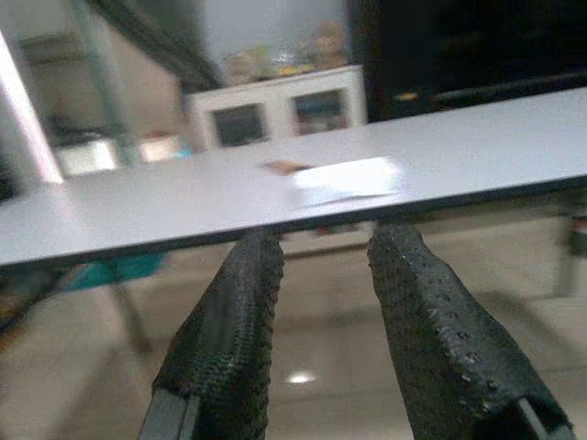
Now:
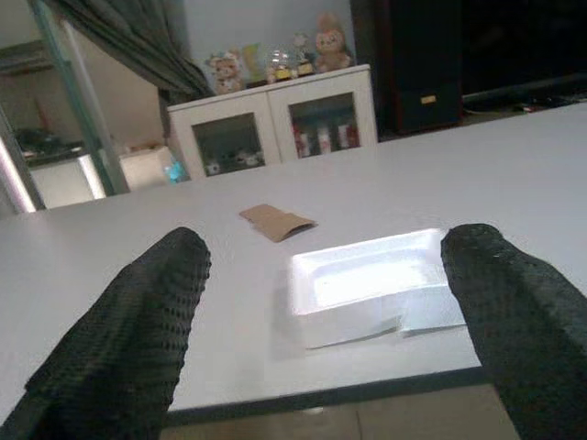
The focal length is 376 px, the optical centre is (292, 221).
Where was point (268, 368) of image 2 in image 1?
[292, 218]
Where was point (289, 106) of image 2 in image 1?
[293, 98]
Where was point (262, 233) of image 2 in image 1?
[280, 173]
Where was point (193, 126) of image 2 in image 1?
[209, 112]
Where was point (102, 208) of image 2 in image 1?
[148, 168]
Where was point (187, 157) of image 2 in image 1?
[205, 137]
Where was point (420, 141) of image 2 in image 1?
[395, 124]
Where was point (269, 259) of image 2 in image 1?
[286, 183]
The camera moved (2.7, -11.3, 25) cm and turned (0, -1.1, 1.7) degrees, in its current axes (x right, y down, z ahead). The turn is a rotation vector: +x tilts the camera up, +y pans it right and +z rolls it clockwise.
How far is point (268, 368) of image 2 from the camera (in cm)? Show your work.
Same point in image 1: (292, 218)
Lens distortion: small
Without the rotation = (292, 218) rotated by (0, 1.1, -1.7) degrees = (299, 218)
Parallax in y = 218 − 368 = -150 px
Pixels from centre = 218 − 221 = -3 px
Depth = (focal length × move down − pixels from centre × move ahead) ÷ parallax = (376 × (-11.3) − (-3) × 25) ÷ (-150) = (-4248.8 − (-75)) ÷ (-150) = -4173.8 ÷ (-150) = 27.8 cm
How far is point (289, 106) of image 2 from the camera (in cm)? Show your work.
Same point in image 1: (293, 98)
Lens distortion: small
Without the rotation = (293, 98) rotated by (0, 1.1, -1.7) degrees = (297, 98)
Parallax in x = 297 − 289 = 8 px, too small to triangulate
Estimated depth ≈ 127.5 cm
